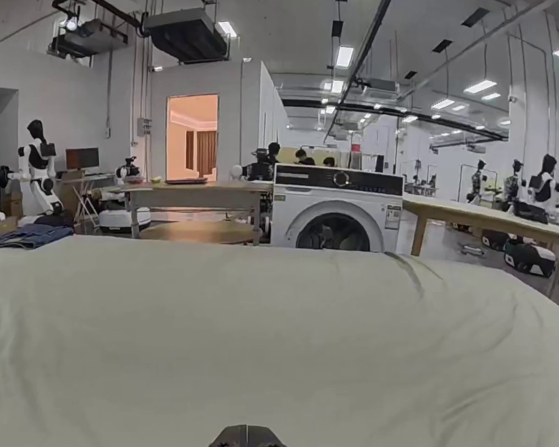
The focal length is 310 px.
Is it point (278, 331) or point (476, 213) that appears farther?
point (476, 213)

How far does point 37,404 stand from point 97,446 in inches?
4.23

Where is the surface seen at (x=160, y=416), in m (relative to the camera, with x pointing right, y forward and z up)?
(-0.121, 0.261, -0.195)

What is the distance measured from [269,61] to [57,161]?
6.090m

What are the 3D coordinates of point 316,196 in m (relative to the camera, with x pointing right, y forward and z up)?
(0.165, 1.385, 0.121)

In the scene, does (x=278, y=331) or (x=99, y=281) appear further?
(x=99, y=281)

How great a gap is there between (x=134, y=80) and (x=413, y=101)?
6866 millimetres

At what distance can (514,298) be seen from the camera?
0.688m

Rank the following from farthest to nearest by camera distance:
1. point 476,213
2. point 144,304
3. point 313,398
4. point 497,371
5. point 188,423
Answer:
point 476,213, point 144,304, point 497,371, point 313,398, point 188,423

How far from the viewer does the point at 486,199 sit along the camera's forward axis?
224.22 inches

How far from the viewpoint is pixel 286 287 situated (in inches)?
25.61

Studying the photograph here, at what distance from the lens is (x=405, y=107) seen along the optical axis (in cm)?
800.4

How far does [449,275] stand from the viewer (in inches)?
32.49

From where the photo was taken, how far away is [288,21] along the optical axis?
746.5 centimetres

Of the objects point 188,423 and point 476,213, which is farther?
point 476,213

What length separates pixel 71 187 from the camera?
404.7cm

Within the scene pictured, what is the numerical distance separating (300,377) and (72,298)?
466mm

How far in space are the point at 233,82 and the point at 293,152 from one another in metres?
2.185

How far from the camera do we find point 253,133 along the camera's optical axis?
6254 millimetres

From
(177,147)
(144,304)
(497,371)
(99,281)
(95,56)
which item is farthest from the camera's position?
(177,147)

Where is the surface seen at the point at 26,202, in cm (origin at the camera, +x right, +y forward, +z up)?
(-391.9, 388.0, 55.3)

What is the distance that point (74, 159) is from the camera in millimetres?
4542

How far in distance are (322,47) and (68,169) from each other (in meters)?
6.786
